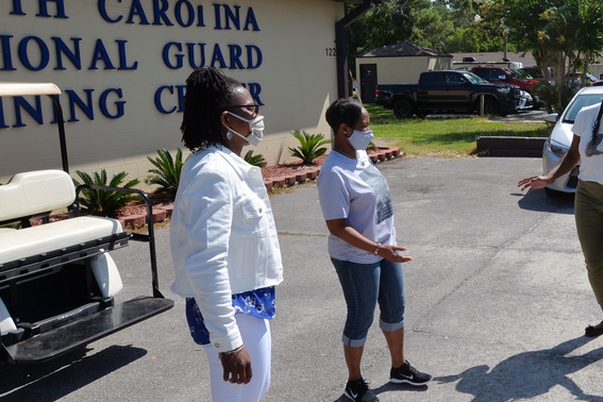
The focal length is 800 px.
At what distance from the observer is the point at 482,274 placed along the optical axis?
23.2 feet

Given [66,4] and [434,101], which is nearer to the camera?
[66,4]

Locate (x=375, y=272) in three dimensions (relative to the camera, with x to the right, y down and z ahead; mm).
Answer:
(402, 387, 4270)

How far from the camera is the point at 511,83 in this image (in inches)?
1113

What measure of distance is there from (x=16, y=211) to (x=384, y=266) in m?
2.52

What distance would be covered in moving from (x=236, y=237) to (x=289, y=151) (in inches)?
459

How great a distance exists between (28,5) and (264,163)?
4.26 metres

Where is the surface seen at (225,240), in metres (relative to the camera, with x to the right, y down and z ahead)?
(-0.26, 0.14, 2.79)

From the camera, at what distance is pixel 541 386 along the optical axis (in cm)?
459

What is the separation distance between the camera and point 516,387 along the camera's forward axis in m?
4.60

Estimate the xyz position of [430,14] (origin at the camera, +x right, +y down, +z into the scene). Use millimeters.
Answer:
(8855, -12812, 54712)

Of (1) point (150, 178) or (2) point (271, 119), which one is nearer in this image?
(1) point (150, 178)

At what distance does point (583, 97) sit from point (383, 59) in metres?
23.5

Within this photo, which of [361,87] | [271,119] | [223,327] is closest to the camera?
[223,327]

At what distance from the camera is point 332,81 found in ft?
51.8

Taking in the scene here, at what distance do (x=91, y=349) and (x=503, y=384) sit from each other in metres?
2.84

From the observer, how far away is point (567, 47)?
18496mm

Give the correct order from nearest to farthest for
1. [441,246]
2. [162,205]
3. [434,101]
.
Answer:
1. [441,246]
2. [162,205]
3. [434,101]

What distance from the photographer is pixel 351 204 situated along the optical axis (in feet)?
13.7

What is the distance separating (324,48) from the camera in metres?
15.5

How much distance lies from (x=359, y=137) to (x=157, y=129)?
8070 millimetres

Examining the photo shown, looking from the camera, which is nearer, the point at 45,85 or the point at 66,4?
the point at 45,85

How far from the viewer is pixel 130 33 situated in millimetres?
11322
